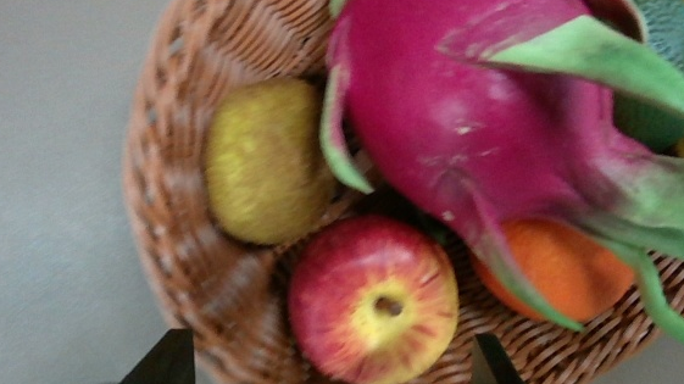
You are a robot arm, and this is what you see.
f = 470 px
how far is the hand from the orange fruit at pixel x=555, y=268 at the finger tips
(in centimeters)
About 9.7 centimeters from the orange fruit at pixel x=555, y=268.
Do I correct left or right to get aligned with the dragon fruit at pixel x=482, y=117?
Right, that's it.
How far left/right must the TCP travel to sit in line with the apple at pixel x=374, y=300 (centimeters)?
Maybe 1.5 centimeters to the right.
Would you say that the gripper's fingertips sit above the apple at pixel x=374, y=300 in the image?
No.
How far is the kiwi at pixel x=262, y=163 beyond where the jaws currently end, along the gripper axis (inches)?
Something like 0.8 inches.
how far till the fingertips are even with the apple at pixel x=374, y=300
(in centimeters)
About 2.3 centimeters, forward only.
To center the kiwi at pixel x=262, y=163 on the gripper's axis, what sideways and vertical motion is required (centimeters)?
The alignment correction needed for the kiwi at pixel x=262, y=163 in the tool frame is 2.8 centimeters to the left and 6.8 centimeters up.
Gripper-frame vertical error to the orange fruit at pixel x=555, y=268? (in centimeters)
In the end effector's frame, the vertical correction needed to align with the orange fruit at pixel x=555, y=268 is 2.4 centimeters up.
